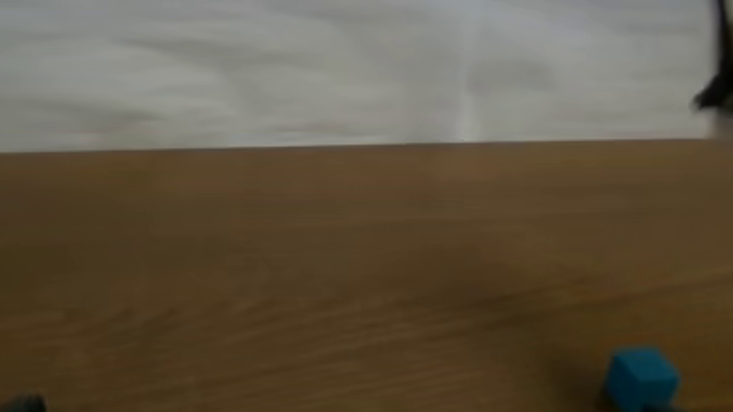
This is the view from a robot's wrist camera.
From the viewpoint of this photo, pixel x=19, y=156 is 58.0 centimetres away.
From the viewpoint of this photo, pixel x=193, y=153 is 62.0 centimetres away.
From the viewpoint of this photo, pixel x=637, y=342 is 40.4 centimetres away.
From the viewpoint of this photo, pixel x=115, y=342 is 36.4 centimetres away.
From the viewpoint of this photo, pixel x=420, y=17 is 60.8 centimetres away.
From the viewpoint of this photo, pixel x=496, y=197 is 57.5 centimetres away.
